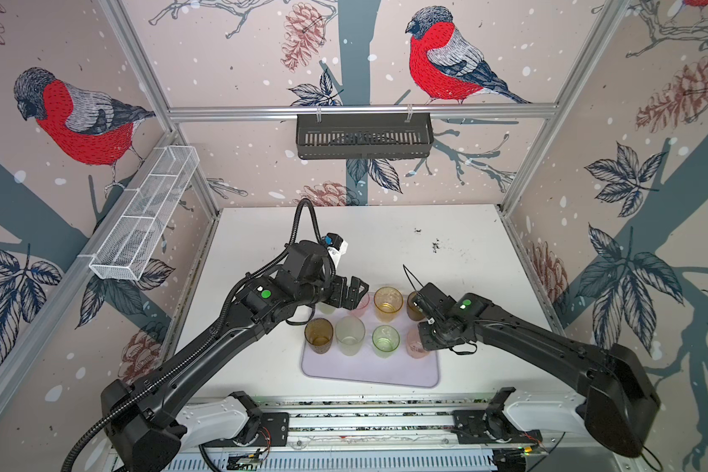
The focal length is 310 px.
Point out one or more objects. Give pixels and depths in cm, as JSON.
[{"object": "yellow faceted glass", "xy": [386, 302], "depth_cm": 94.1}, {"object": "pale green short glass", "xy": [325, 308], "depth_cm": 93.9}, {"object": "olive amber textured glass", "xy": [319, 333], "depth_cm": 85.4}, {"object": "small bright green glass", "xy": [386, 338], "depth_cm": 87.4}, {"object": "tall pale green glass", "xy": [349, 330], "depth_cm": 81.6}, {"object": "pink faceted glass", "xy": [365, 301], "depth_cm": 88.0}]
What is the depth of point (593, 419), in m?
0.432
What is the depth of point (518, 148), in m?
1.062
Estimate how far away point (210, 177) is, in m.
1.150
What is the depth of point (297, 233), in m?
0.543
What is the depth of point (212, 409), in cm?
56.2
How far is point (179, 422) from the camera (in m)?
0.477
